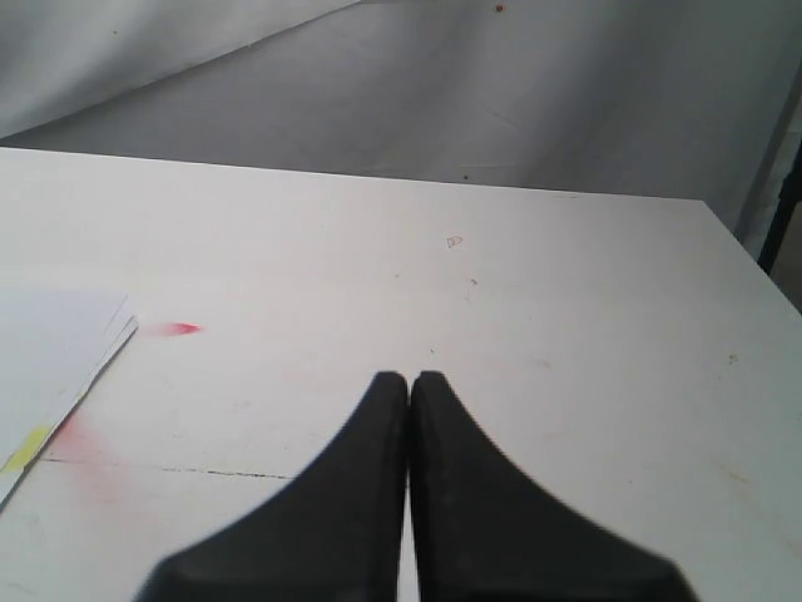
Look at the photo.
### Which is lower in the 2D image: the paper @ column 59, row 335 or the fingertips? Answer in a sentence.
In the 2D image, the fingertips appear lower than the paper @ column 59, row 335.

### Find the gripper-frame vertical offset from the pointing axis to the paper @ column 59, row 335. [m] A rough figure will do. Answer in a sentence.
In the end effector's frame, the vertical correction needed to align with the paper @ column 59, row 335 is 0.11 m down.

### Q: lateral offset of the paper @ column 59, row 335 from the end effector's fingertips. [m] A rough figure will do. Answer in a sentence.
Measured sideways from the fingers, the position of the paper @ column 59, row 335 is 0.22 m to the left.

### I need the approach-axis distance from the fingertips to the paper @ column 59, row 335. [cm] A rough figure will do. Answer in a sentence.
Moving straight along its axis, the tool tip reaches the level of the paper @ column 59, row 335 after 28 cm.

